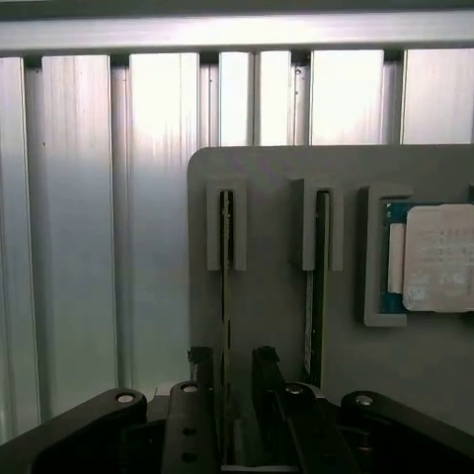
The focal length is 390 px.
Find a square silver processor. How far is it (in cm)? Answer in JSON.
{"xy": [454, 257], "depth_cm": 15.0}
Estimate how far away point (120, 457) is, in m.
0.095
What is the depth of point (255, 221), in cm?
16.6
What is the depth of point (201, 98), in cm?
17.1
